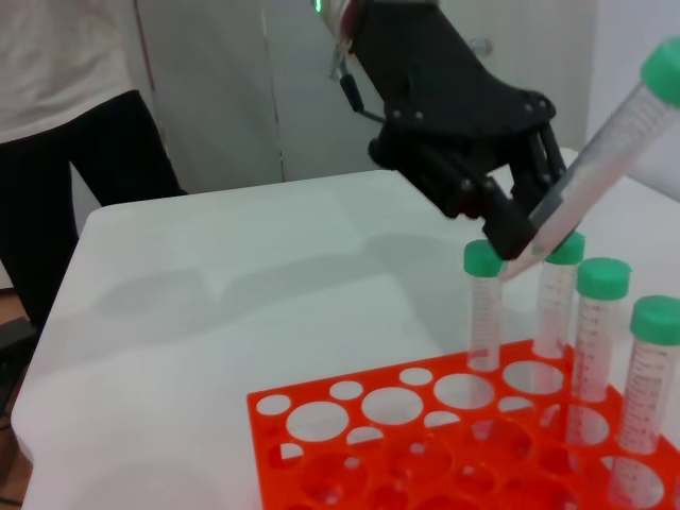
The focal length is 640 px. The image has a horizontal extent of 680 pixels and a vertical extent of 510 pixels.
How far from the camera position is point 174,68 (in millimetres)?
1968

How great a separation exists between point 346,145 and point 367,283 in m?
1.63

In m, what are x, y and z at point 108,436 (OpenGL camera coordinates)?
(-0.148, -0.111, -0.403)

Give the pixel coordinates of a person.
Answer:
(64,139)

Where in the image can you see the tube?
(606, 149)

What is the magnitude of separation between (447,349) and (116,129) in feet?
3.03

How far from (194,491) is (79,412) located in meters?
0.12

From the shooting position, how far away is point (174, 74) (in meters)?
1.98

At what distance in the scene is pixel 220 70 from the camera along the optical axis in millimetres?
1991

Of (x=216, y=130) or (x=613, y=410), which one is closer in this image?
(x=613, y=410)

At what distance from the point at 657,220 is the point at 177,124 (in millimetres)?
1657

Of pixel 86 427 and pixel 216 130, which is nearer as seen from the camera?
pixel 86 427

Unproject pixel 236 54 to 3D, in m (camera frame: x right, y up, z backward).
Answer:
(-0.338, 0.618, -1.978)

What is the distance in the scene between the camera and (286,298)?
553 millimetres

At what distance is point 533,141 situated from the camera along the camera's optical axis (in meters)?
0.31

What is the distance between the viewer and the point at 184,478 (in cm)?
36.9

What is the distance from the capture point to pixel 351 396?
341mm

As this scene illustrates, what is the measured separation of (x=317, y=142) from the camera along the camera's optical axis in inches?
84.02

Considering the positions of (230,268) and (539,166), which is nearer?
(539,166)
